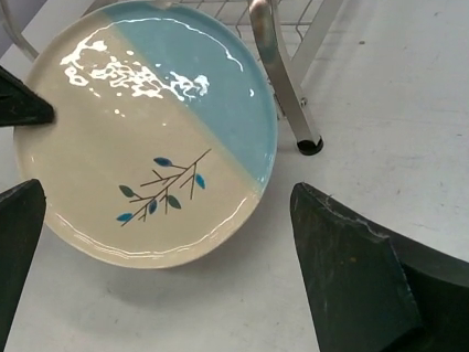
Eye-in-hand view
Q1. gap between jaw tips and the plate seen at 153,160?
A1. 7 in.

